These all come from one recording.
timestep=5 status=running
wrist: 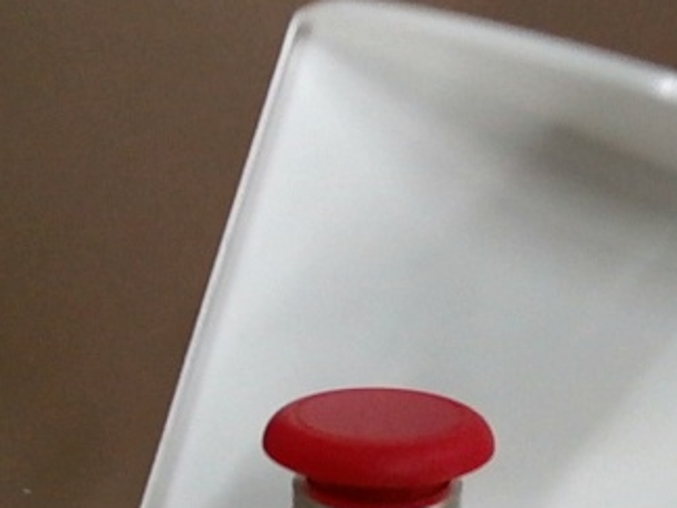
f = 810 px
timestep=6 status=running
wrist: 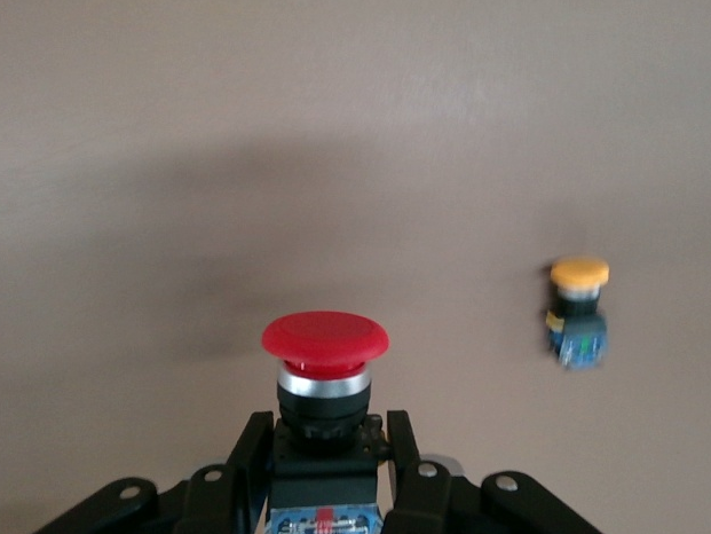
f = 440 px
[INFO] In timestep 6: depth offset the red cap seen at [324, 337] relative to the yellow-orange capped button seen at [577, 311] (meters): -0.187
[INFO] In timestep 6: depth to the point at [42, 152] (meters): 0.305
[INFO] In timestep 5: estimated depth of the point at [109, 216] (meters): 0.348
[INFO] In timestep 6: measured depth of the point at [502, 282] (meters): 0.340
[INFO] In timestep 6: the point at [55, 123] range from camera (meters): 0.300
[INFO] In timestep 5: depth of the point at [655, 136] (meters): 0.183
